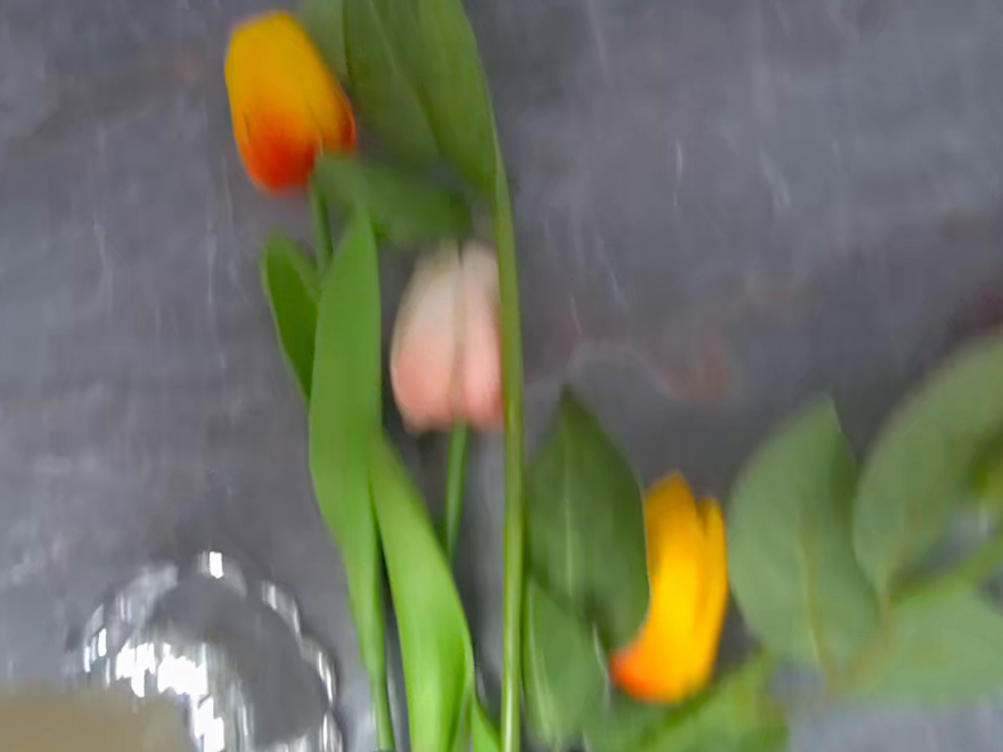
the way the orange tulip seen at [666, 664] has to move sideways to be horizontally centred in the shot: left.
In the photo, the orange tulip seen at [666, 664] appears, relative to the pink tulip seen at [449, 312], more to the right.
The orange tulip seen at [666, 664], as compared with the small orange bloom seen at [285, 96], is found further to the right in the image.
